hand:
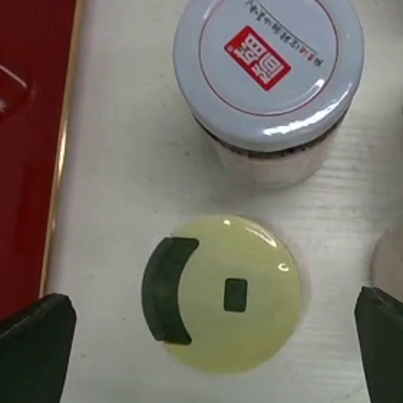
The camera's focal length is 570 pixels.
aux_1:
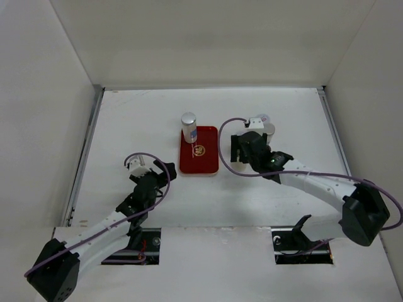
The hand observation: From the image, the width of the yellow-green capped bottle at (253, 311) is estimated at 1.8 inches.
